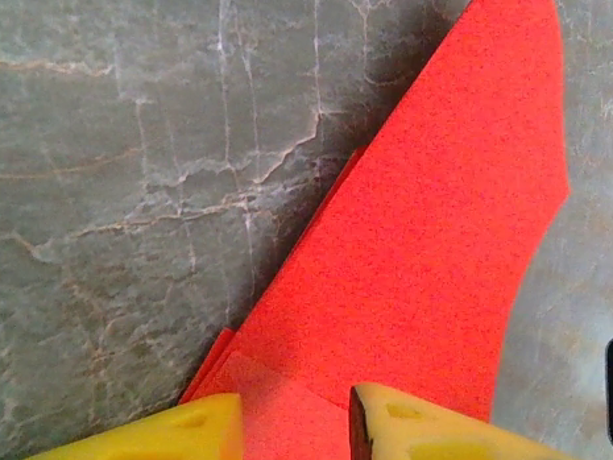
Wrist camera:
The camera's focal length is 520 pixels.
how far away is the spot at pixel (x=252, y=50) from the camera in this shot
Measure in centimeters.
Around 8.2 centimeters
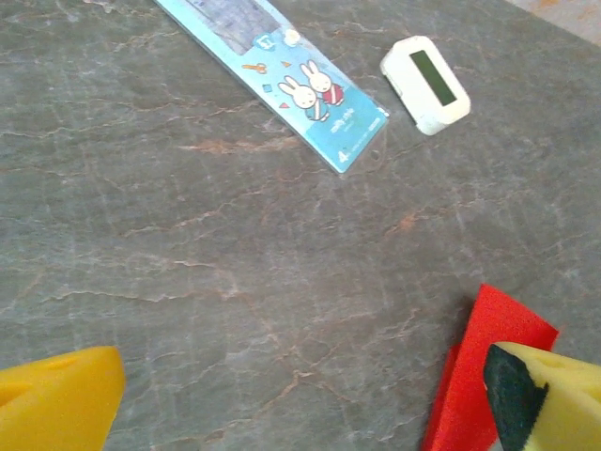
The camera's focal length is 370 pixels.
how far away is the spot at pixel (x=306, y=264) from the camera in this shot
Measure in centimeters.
Around 26.0 centimeters
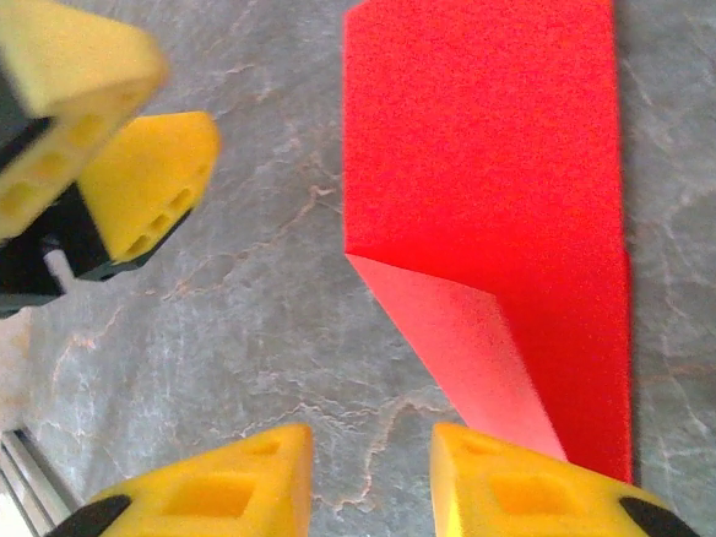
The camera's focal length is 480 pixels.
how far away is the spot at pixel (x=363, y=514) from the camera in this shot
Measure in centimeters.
Around 17.8 centimeters
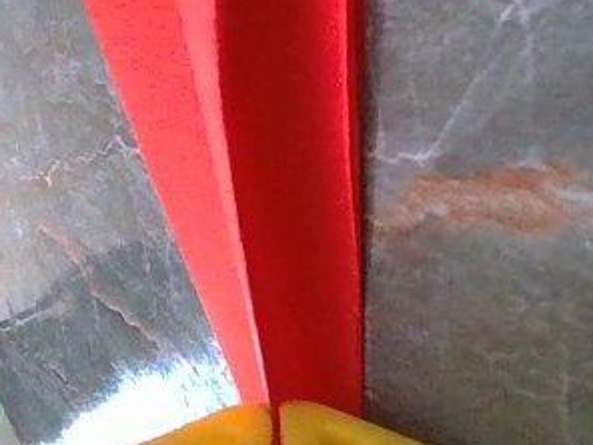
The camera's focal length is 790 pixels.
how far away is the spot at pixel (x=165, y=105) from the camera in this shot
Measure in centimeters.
Around 11.6 centimeters
